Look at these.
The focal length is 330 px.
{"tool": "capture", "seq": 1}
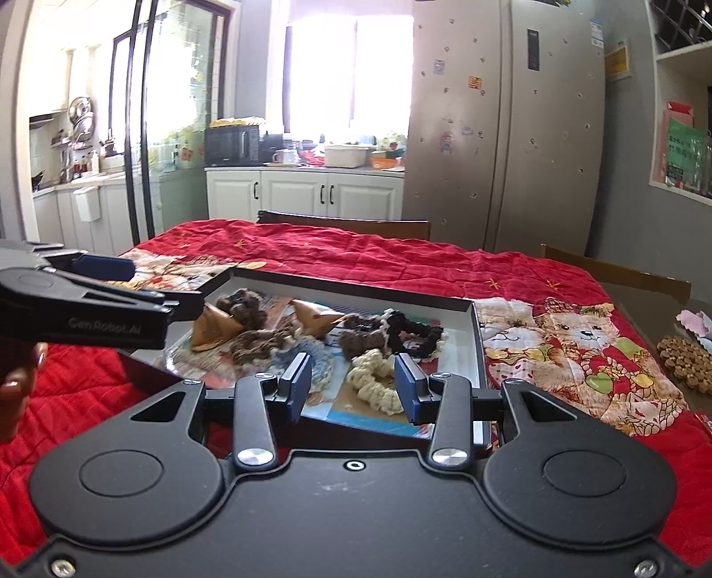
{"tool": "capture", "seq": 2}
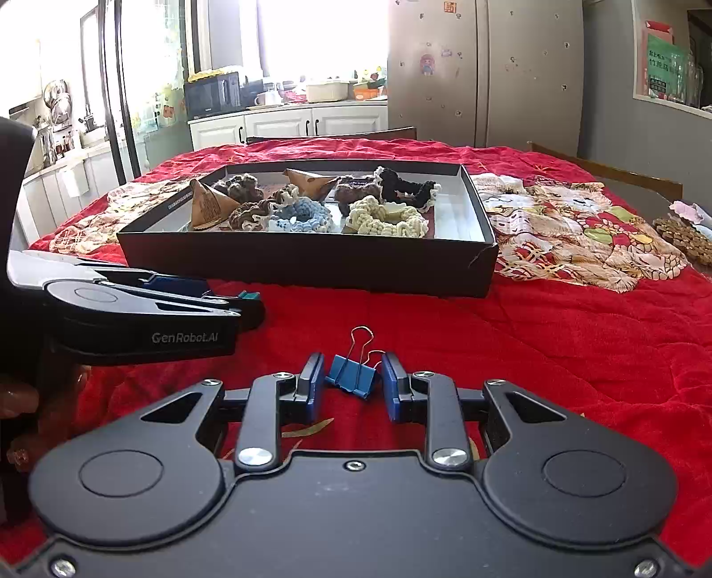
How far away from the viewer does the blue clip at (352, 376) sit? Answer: 0.146 meters
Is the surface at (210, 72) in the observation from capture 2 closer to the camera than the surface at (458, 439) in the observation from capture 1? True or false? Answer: false
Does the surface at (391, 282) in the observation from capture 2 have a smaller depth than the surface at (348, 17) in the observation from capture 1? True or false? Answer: true
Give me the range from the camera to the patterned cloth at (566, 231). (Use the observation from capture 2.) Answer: 0.304 meters
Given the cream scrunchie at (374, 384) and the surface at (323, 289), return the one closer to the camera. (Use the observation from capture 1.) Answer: the cream scrunchie at (374, 384)
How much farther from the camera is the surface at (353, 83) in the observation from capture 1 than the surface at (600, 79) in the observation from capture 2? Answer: 1.065 meters
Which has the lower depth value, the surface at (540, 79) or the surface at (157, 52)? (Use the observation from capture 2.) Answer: the surface at (540, 79)
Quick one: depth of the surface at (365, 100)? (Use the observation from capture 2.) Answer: 1.672 meters
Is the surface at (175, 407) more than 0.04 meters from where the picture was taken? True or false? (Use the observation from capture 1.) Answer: true
